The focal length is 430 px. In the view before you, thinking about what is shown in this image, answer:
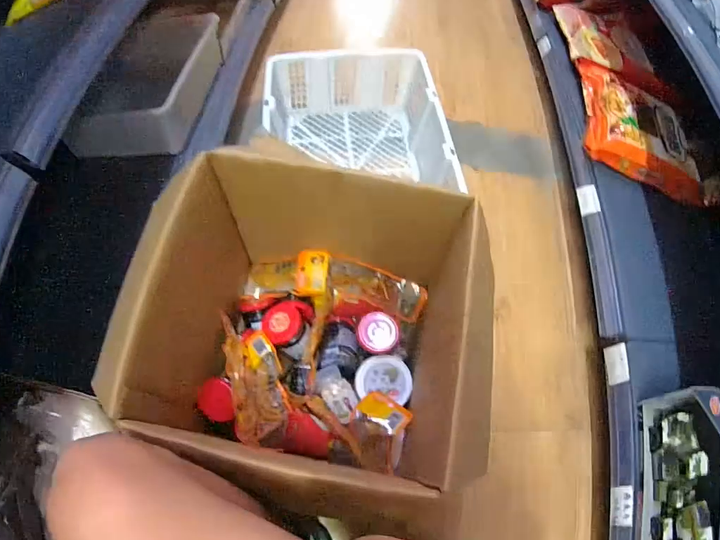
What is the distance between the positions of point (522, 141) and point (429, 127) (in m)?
0.324

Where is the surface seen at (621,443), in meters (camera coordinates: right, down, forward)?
(0.444, 0.290, 0.595)

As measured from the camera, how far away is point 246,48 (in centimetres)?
89.5

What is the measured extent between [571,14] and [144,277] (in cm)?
124.5

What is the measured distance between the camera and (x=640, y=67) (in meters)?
0.884

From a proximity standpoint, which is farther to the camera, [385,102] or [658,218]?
[385,102]

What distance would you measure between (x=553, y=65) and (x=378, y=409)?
97.4 cm

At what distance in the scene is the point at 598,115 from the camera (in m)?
0.810

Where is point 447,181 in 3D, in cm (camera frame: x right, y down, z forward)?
(15.8, -16.4, 77.7)

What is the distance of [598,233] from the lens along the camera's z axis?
0.752 metres

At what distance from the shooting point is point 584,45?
917 millimetres

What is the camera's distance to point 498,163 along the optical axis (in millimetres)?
978

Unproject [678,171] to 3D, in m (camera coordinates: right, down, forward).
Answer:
(0.702, -0.242, 0.760)

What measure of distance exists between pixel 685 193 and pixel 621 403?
0.509 m

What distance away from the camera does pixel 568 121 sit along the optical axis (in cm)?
88.5

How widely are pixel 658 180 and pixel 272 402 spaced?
87.1 centimetres

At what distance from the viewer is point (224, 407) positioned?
0.549 metres

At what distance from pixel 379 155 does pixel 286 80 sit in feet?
0.921

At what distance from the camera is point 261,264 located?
29.71 inches
